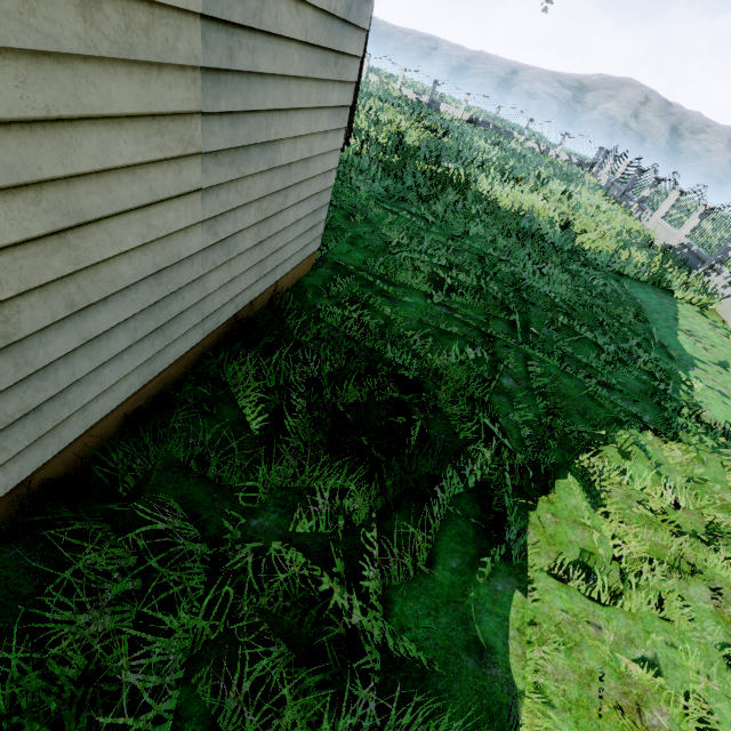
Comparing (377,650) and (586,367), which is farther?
(586,367)

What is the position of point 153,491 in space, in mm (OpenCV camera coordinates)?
(-1685, 1004, 2906)

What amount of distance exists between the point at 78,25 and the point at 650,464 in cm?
681

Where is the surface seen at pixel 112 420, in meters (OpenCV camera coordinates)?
(-2.07, 0.45, 3.00)

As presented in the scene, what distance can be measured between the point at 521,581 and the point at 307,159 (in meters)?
4.91

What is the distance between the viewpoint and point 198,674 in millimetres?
2152

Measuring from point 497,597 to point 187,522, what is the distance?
2592 mm

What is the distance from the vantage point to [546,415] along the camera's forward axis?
514 cm

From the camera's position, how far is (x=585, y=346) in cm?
710

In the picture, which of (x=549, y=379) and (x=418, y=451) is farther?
(x=549, y=379)

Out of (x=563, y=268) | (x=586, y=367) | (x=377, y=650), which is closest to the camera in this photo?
(x=377, y=650)

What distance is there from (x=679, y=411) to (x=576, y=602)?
4704 mm

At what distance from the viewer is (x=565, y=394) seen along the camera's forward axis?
5664 millimetres

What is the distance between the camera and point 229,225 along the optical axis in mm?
3328

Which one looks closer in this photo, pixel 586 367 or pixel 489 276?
pixel 586 367

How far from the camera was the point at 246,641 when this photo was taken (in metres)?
2.40

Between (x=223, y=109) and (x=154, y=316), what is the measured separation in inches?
63.8

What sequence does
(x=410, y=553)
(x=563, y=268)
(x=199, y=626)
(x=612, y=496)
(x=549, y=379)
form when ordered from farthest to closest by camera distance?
(x=563, y=268)
(x=549, y=379)
(x=612, y=496)
(x=410, y=553)
(x=199, y=626)

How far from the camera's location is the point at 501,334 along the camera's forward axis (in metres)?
6.29

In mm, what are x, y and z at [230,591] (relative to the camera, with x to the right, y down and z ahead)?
(-883, 1472, 2385)

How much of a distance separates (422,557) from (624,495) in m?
2.97

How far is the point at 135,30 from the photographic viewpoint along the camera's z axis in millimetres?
1833

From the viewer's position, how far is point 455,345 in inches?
227
